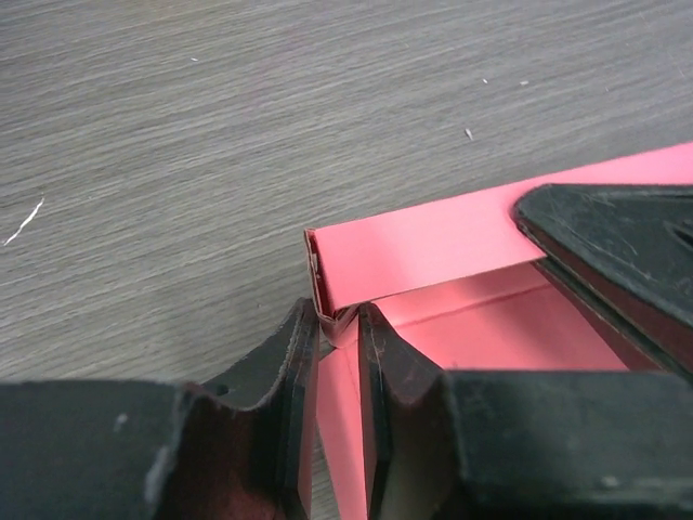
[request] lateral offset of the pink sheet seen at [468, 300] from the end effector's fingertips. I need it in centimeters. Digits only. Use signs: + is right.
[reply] 5.8
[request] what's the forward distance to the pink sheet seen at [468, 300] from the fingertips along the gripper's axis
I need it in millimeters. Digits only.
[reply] 28
